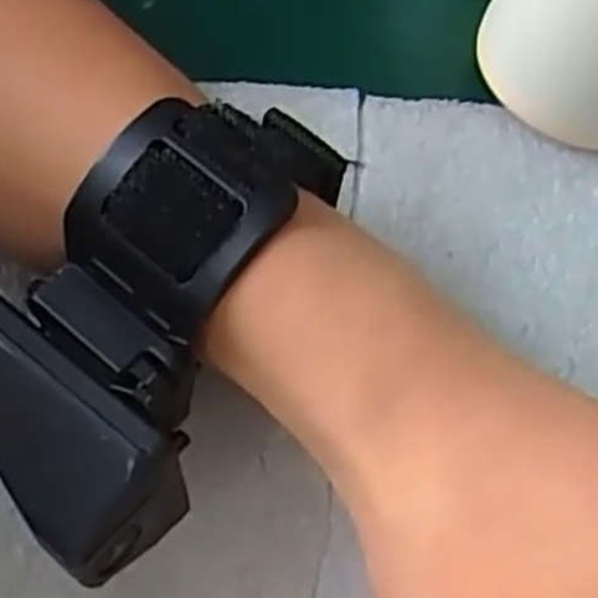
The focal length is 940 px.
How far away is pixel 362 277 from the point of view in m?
0.170

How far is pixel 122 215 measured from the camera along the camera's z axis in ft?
0.562

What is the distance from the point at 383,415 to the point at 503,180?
10.7 centimetres

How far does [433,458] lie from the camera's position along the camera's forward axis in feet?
0.511

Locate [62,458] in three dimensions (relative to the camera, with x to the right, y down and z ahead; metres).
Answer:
(-0.045, 0.030, 0.176)

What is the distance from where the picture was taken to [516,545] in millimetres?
146

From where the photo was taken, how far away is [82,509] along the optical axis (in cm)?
17.3

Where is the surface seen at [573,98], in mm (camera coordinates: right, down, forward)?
(69, -51, 239)

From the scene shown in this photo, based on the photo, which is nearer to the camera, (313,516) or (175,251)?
(175,251)

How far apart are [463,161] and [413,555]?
12.3 centimetres

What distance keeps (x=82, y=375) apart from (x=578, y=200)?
0.138 m

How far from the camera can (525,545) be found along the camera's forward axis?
0.146 meters

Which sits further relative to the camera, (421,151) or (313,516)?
(421,151)

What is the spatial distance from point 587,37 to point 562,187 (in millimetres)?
39

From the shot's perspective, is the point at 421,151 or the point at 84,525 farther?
the point at 421,151

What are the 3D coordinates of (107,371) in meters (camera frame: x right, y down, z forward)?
(-0.037, 0.014, 0.181)

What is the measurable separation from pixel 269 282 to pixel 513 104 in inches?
4.59

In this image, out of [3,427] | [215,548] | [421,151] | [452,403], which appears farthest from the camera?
[421,151]

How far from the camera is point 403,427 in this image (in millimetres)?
159

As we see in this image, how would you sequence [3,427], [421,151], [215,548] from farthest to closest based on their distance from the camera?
1. [421,151]
2. [215,548]
3. [3,427]

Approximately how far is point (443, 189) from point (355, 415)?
0.098m

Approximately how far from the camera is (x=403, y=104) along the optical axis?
0.251m

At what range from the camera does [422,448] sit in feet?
0.514
